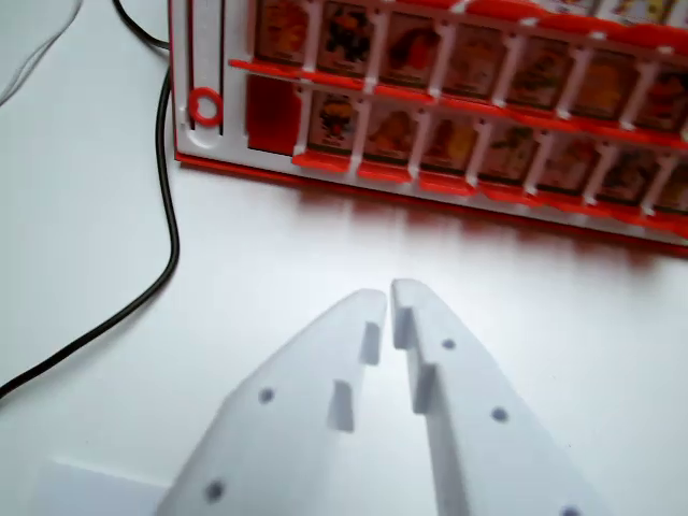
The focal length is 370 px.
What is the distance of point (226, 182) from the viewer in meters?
0.22

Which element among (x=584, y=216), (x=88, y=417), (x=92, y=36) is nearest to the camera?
(x=88, y=417)

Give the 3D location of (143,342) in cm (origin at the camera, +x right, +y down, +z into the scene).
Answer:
(-10.3, 4.8, 18.8)

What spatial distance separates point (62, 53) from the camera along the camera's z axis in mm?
244

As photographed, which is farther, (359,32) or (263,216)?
(263,216)

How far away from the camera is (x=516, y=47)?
0.561 ft

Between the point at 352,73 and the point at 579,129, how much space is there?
11.3cm

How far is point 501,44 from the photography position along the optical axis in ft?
0.57

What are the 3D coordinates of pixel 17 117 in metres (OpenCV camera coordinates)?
(-0.204, -0.080, 0.228)

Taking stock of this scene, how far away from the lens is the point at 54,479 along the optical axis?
166mm

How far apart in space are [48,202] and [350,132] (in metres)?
0.17

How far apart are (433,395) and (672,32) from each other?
18.0 cm

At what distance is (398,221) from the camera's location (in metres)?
0.21

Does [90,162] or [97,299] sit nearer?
[97,299]

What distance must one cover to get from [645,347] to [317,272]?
0.18 meters

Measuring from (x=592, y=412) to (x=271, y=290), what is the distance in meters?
0.17

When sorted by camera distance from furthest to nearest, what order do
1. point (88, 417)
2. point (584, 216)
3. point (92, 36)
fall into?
1. point (92, 36)
2. point (584, 216)
3. point (88, 417)

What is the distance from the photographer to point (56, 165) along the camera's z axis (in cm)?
21.8

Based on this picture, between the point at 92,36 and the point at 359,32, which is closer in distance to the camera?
the point at 359,32

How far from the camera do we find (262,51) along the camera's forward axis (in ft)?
0.61

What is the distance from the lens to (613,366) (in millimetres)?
192

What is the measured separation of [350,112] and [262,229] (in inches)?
3.16

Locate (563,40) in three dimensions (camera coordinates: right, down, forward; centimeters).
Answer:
(9.7, -9.3, 16.7)
